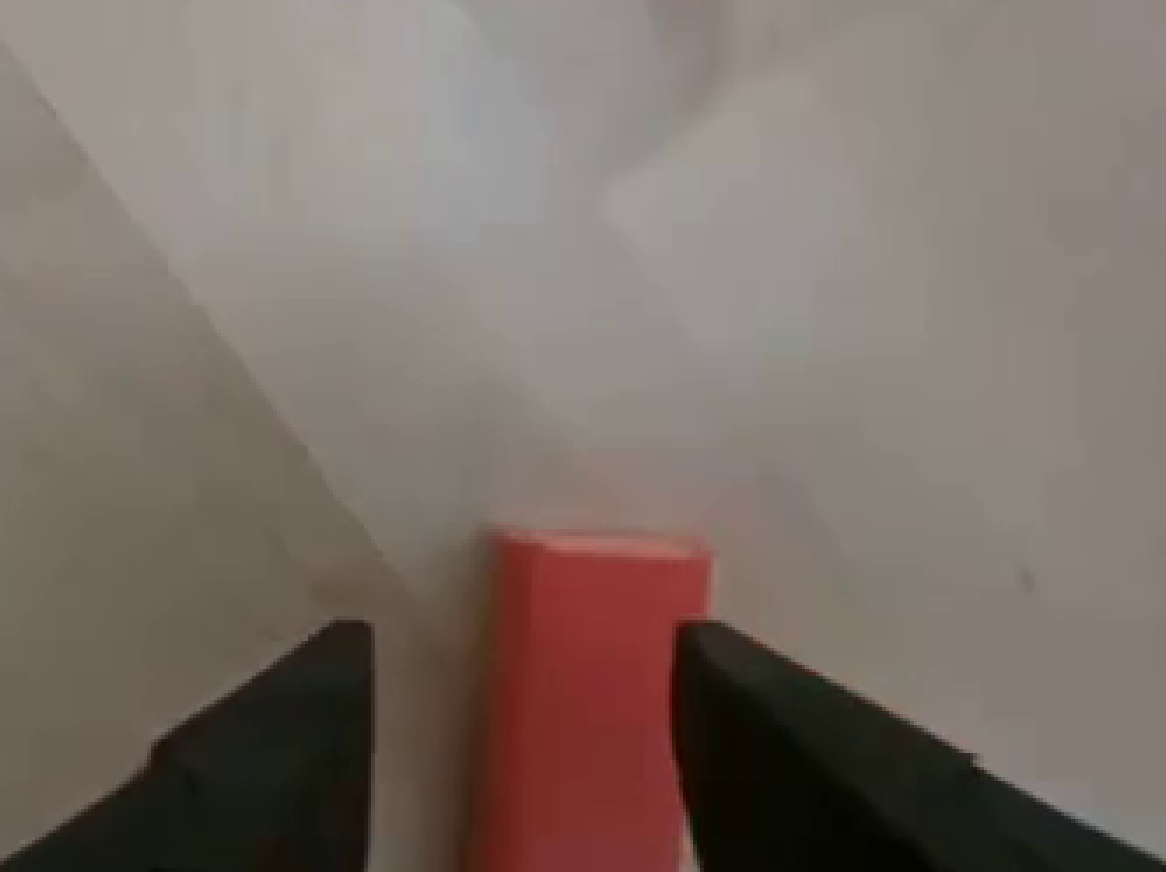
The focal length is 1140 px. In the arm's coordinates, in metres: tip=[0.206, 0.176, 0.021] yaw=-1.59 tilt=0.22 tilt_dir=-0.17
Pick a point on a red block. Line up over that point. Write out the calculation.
Red block: at (575, 793)
Going straight down, the gripper lands at: (511, 599)
Gap right in the image ≈ 0.007 m
Gap up in the image ≈ -0.023 m
Image right, in the arm's axes = (cos(yaw), sin(yaw)) = (cos(-1.59), sin(-1.59)) = (-0.019, -1.000)
Image up, in the arm's axes = (-sin(yaw), cos(yaw)) = (1.000, -0.019)
Move = gap right × image right + gap up × image up = 0.007 × (-0.019, -1.000) + (-0.023) × (1.000, -0.019) = (-0.023, -0.007) m
New position = tip + move = (0.206, 0.176) + (-0.023, -0.007) = (0.183, 0.169) m
Length of the move = √((-0.023)² + (-0.007)²) = 0.024 m
Lined up to begin with (within 0.02 m)? 0.024 ≥ 0.02, so no
